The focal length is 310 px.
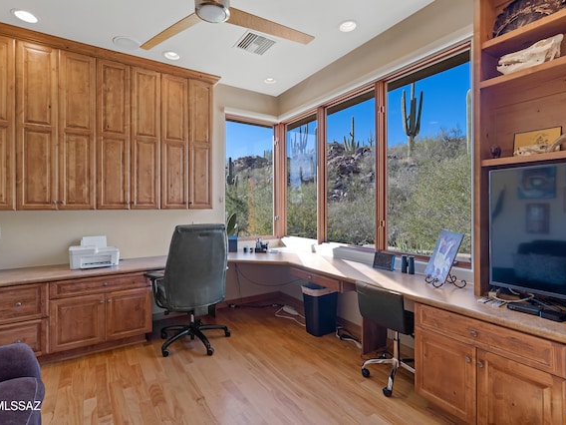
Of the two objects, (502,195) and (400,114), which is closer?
(502,195)

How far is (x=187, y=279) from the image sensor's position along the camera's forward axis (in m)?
2.80

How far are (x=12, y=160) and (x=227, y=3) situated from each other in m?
2.39

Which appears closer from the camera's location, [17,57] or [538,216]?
[538,216]

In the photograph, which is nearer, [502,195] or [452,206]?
[502,195]

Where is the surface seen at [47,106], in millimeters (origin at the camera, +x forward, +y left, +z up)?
(2824, 2227, 1002)

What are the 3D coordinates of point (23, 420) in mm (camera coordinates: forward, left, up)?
(1265, 1101, -880)

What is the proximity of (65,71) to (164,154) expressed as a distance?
1.17 meters

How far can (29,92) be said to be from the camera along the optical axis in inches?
108

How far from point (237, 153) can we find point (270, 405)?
324 centimetres

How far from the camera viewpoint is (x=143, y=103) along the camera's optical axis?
3.32 meters

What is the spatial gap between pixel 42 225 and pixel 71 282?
826mm

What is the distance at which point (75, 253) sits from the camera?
2.88m

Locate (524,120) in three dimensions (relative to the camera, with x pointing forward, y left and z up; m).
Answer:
(2.09, -1.61, 0.61)

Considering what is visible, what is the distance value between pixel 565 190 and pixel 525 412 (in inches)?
46.8

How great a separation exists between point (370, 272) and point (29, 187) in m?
3.24

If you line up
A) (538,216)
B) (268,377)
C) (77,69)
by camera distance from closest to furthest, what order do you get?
(538,216), (268,377), (77,69)

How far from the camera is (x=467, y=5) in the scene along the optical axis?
2366mm

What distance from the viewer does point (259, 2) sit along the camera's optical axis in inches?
96.3

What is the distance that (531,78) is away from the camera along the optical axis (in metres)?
1.94

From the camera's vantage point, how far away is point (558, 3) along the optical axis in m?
1.81

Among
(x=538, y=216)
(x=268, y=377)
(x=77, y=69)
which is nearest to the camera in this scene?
(x=538, y=216)

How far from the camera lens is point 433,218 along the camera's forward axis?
2.75 metres
